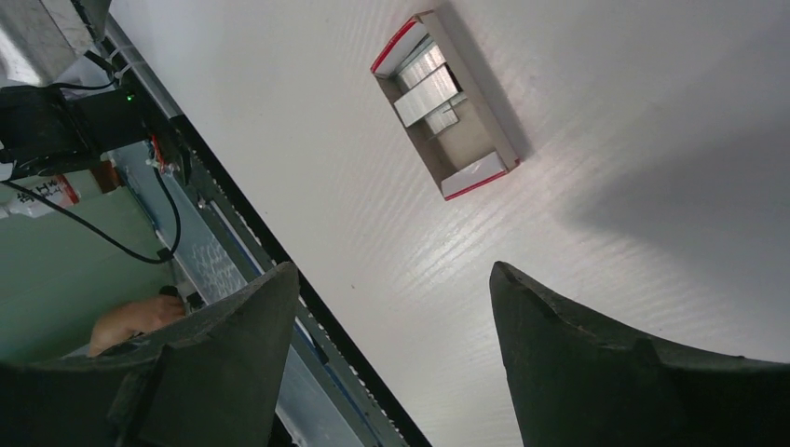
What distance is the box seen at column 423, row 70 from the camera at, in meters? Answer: 0.166 m.
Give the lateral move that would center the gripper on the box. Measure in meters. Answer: Right by 0.013 m.
